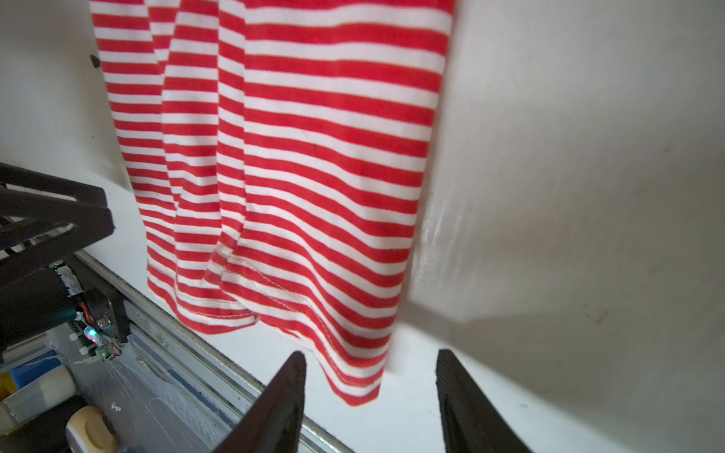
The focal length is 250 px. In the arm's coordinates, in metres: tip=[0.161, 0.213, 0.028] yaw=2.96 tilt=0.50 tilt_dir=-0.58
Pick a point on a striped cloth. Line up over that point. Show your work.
Striped cloth: pixel (273, 101)
Spot straight below the gripper: (377, 348)
Error right in the picture ≈ -0.044 m
Error up in the picture ≈ 0.088 m
Picture right, in the arm's axes = (cos(yaw), sin(yaw)) = (cos(2.96), sin(2.96)) = (-0.984, 0.181)
Picture up, in the arm's axes = (-sin(yaw), cos(yaw)) = (-0.181, -0.984)
Move = error right · picture right + error up · picture up = -0.044 · (-0.984, 0.181) + 0.088 · (-0.181, -0.984) = (0.027, -0.095) m
Goal = tip + move = (0.161, 0.213) + (0.027, -0.095) = (0.188, 0.118) m
Length of the move = √(0.027² + (-0.095)²) = 0.099 m
Lined up before the move (within 0.02 m)? 0.099 ≥ 0.02, so no
